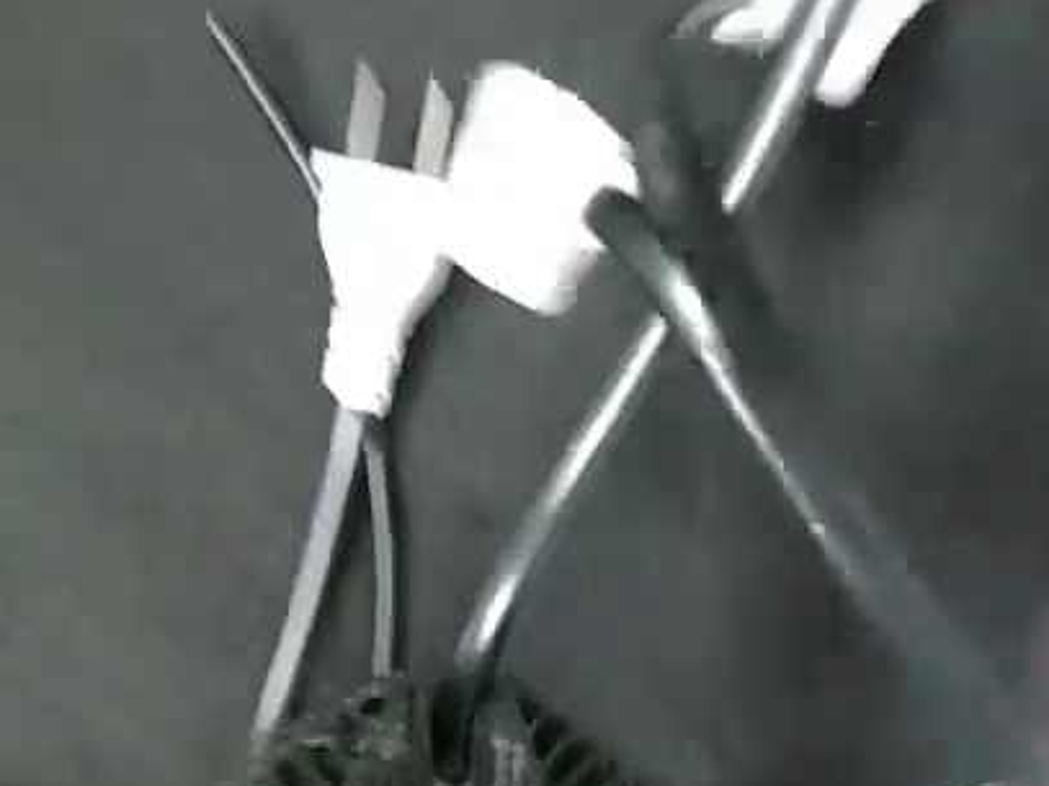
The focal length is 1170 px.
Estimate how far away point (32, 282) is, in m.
0.224
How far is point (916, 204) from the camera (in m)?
0.200
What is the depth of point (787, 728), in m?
0.217
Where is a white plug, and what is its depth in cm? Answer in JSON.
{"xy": [385, 220], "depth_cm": 20.5}
